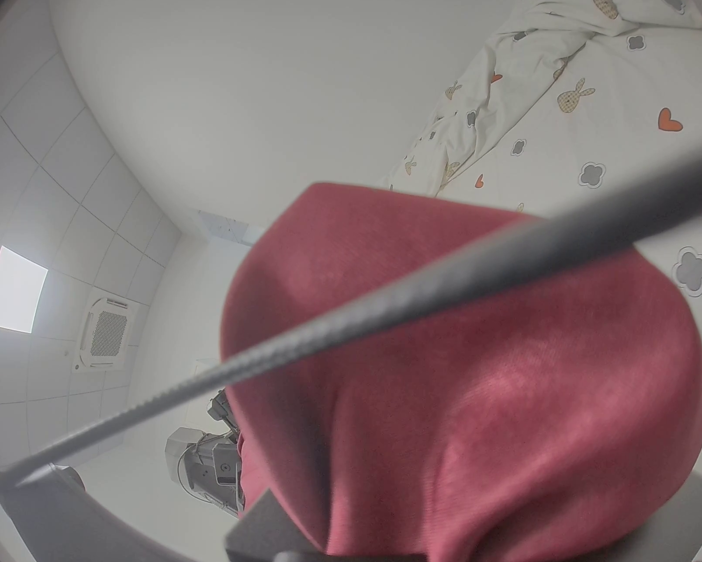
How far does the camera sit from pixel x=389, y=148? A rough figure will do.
Along the camera's viewing axis, pixel x=389, y=148 is 105 centimetres out.
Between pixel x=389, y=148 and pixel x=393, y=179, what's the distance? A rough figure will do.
Straight-line distance, pixel x=389, y=148 to pixel x=393, y=179: 19 centimetres.
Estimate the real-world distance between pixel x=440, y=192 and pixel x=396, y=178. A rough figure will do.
Going straight from pixel x=440, y=192 to pixel x=396, y=178 covers 37 centimetres.
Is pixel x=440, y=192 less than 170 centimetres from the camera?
Yes.
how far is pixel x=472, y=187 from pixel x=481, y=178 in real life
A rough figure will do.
The direct distance between pixel x=481, y=178 and pixel x=472, y=187 works out to 4 centimetres.
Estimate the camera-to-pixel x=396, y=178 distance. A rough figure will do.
The estimated depth of pixel x=396, y=178 from the camera is 99 centimetres.
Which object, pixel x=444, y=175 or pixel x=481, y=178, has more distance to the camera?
In terms of distance to the camera, between pixel x=444, y=175 and pixel x=481, y=178 the larger belongs to pixel x=444, y=175.
